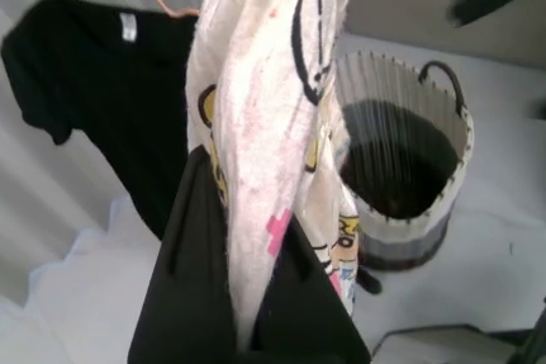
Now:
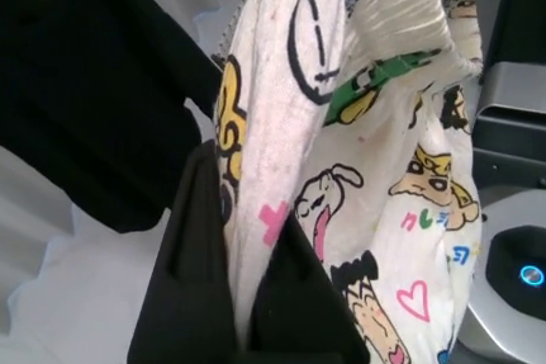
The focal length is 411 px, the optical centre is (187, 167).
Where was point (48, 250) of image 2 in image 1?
[79, 238]
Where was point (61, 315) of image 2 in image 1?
[77, 304]
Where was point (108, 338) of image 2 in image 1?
[116, 341]
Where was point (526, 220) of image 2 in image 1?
out of view
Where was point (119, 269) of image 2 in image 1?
[143, 278]
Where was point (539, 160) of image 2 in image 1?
out of view
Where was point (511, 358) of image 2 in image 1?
out of view
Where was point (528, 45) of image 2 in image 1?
out of view
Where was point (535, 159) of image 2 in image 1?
out of view
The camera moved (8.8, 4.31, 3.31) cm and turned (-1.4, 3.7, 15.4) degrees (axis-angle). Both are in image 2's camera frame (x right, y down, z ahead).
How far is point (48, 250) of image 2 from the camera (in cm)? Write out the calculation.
Same point in image 1: (79, 238)
Lens distortion: small
Corrected for the turn = (79, 238) rotated by (1.4, -3.7, -15.4) degrees = (73, 259)
Disparity in x = 73 - 48 = 25 px
Pixels from centre = 73 - 187 = -114 px
Depth = (focal length × move right - pixels from centre × move ahead) / disparity = (411 × 8.8 - (-114) × 3.31) / 25 = (3616.8 - (-377.34)) / 25 = 3994.14 / 25 = 159.8 cm
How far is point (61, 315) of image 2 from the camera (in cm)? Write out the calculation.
Same point in image 1: (77, 304)
Lens distortion: small
Corrected for the turn = (77, 304) rotated by (1.4, -3.7, -15.4) degrees = (89, 323)
Disparity in x = 89 - 61 = 28 px
Pixels from centre = 89 - 187 = -98 px
Depth = (focal length × move right - pixels from centre × move ahead) / disparity = (411 × 8.8 - (-98) × 3.31) / 28 = (3616.8 - (-324.38)) / 28 = 3941.18 / 28 = 140.8 cm
